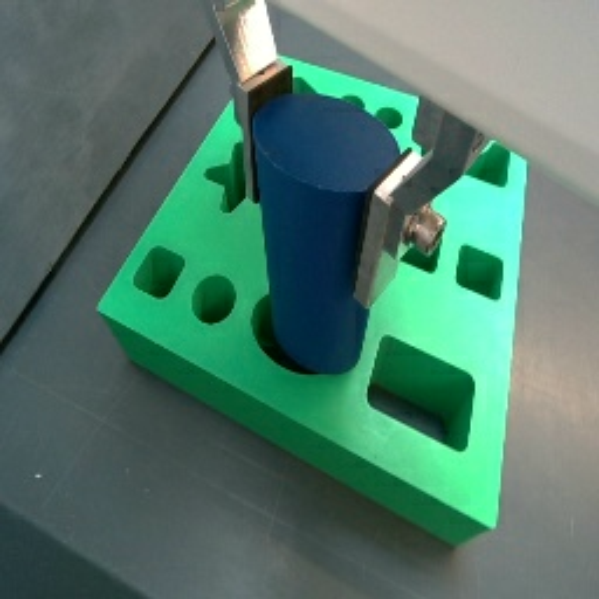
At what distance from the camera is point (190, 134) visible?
0.367 metres

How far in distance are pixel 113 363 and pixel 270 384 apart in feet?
0.430

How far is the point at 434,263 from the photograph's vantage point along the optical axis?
253 millimetres

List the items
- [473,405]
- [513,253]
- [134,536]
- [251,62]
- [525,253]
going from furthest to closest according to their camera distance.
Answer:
[525,253]
[513,253]
[134,536]
[473,405]
[251,62]

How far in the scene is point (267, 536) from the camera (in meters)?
0.212

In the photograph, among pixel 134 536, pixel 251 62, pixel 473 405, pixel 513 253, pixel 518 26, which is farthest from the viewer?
pixel 513 253

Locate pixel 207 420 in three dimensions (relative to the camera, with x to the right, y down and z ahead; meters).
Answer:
(-0.056, 0.058, 0.241)

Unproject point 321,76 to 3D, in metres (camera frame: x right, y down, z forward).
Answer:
(0.026, -0.148, 0.319)

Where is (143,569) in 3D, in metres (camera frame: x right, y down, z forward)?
(-0.084, 0.114, 0.205)

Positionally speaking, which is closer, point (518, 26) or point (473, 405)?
point (518, 26)

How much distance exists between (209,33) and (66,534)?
41.2cm

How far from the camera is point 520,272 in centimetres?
28.8

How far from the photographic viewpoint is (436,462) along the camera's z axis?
0.591 ft

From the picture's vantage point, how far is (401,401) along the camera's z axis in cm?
24.4

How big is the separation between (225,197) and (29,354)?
0.167m

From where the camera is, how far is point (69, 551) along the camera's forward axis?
0.209m

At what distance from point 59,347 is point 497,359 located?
292mm

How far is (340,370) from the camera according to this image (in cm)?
19.3

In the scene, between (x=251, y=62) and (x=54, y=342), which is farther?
(x=54, y=342)

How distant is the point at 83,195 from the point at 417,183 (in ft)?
0.990

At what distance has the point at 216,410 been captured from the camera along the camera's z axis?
9.60 inches

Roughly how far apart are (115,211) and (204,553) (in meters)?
0.230

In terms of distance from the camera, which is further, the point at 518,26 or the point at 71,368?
the point at 71,368
